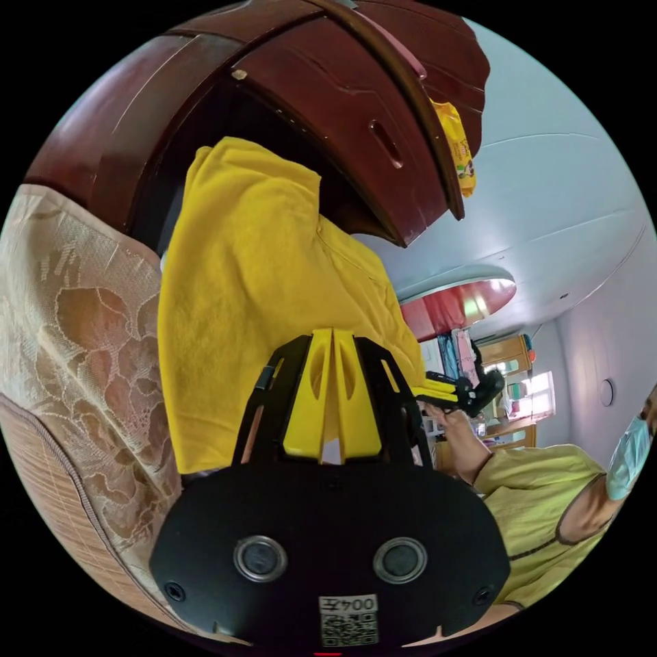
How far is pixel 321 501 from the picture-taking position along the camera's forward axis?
0.041m

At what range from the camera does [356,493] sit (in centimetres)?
4.3

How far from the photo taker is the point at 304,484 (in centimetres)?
4.5

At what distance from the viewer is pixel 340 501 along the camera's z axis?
41 mm
